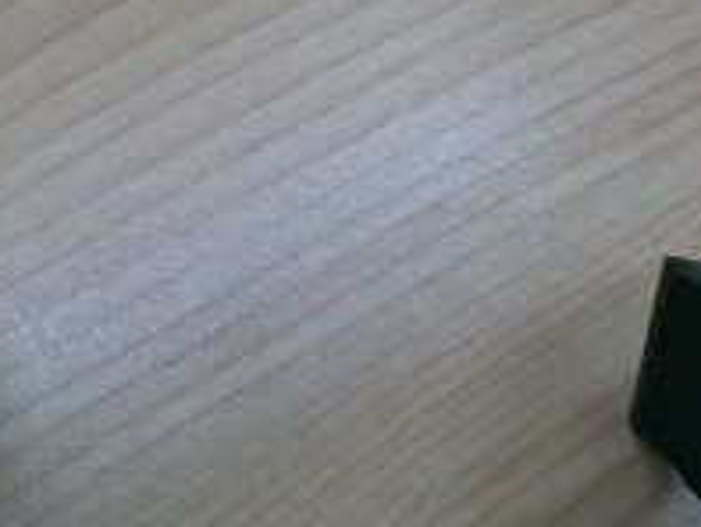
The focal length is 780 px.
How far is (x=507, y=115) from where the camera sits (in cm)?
12.8

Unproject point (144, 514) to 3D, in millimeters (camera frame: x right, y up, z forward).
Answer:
(-25, -31, 93)

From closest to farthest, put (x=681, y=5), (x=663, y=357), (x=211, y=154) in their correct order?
1. (x=663, y=357)
2. (x=211, y=154)
3. (x=681, y=5)

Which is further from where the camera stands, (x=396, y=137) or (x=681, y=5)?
(x=681, y=5)

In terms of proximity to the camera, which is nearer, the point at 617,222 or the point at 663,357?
the point at 663,357

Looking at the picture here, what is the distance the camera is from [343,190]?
0.384ft

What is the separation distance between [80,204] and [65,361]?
0.078 feet

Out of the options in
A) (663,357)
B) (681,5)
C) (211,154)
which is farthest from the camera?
(681,5)

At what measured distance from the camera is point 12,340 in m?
0.10

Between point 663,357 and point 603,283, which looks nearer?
point 663,357

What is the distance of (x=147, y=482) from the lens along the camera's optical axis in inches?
3.72

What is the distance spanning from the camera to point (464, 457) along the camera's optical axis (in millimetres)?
103

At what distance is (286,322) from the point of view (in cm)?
10.6

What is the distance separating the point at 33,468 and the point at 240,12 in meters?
0.08

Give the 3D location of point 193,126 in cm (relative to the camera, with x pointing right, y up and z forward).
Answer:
(-2.4, 2.1, 11.7)

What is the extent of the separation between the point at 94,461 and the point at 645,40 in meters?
0.11

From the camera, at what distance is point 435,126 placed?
0.409 feet

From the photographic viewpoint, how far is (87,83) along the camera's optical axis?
117 millimetres

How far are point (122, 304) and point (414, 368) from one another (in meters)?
0.04

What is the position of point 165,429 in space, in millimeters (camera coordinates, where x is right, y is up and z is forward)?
(-24, -21, 98)

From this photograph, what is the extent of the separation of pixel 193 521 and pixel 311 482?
0.01 metres

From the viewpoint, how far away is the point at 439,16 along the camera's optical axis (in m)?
0.13
